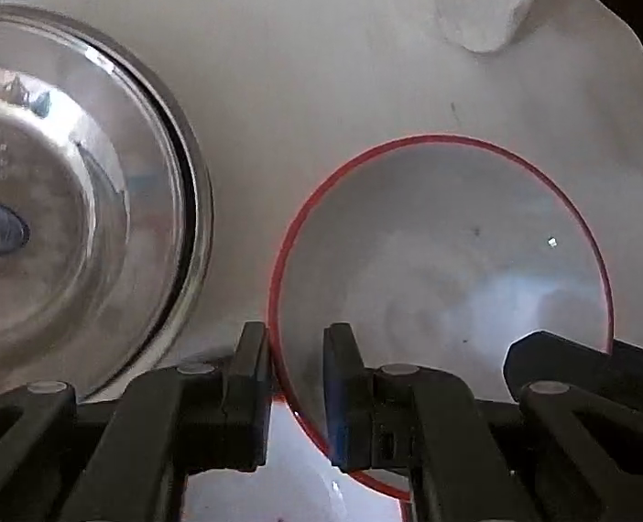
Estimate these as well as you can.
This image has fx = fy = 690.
[request] Please tell me the depth of the spot at (557, 121) as seen from the camera.
[a] 11cm [b] 19cm [c] 6cm [d] 36cm
[reply] [d] 36cm
[request] The spot at (41, 88) vs the spot at (303, 393), which is nearer the lens?
[a] the spot at (303, 393) [b] the spot at (41, 88)
[reply] [a] the spot at (303, 393)
[request] Which of the spot at (313, 360) or the spot at (550, 404) is the shorter distance from the camera?
[a] the spot at (313, 360) [b] the spot at (550, 404)
[reply] [b] the spot at (550, 404)
